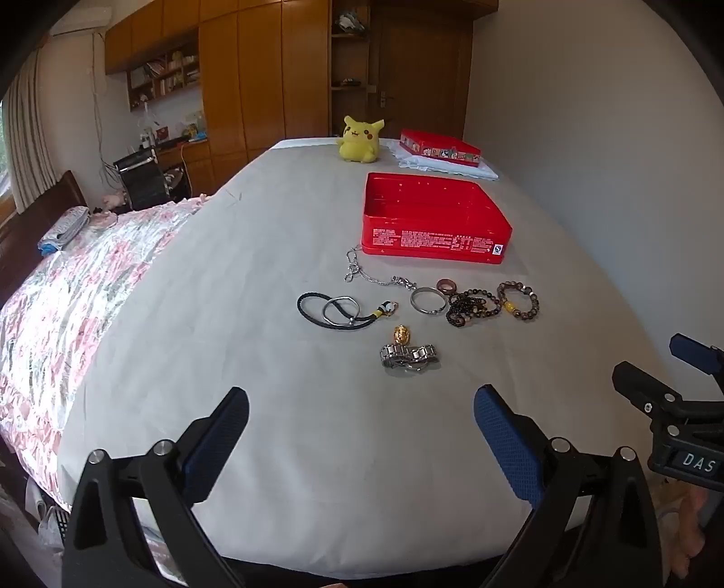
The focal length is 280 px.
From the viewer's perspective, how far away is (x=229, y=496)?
181 mm

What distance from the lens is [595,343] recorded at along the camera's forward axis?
307mm

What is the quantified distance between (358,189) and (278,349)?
0.482 metres

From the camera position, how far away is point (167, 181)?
5.747 feet

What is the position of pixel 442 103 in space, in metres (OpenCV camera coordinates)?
(0.817, -2.075, 2.167)

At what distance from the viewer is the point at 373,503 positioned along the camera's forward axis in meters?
0.188

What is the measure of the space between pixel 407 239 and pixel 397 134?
8.695ft

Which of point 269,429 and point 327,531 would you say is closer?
point 327,531

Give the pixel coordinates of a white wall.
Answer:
[566, 114]

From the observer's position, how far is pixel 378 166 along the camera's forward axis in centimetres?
78.8

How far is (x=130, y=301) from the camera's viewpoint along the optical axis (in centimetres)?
34.7

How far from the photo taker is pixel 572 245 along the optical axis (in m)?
0.517

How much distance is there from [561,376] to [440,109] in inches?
115.07

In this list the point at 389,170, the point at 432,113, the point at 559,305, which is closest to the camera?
the point at 559,305

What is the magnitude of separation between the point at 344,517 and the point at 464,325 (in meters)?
0.254

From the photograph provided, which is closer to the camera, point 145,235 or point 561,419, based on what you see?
point 561,419

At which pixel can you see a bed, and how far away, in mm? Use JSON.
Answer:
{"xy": [281, 253], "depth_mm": 432}

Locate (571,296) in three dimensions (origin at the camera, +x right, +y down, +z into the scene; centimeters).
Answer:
(36.2, -2.0, 38.0)

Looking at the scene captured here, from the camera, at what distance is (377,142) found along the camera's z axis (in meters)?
0.769
